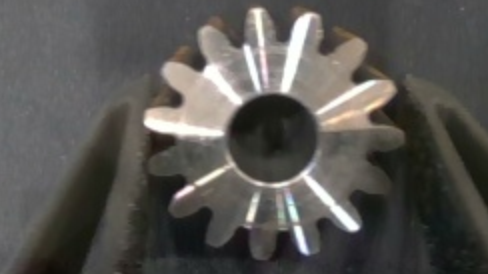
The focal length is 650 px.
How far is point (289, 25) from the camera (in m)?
0.125
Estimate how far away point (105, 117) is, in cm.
10.8
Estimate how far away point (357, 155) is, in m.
0.108
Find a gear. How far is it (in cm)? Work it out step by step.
Position in the image: (273, 127)
Edges: (244, 227), (309, 12)
Span in the image = sqrt((309 - 244)^2 + (227 - 12)^2) = 225 px
True span: about 3.8 cm
Distance = focal length * true span / span in the image = 650 * 3.8 / 225 = 11.0 cm
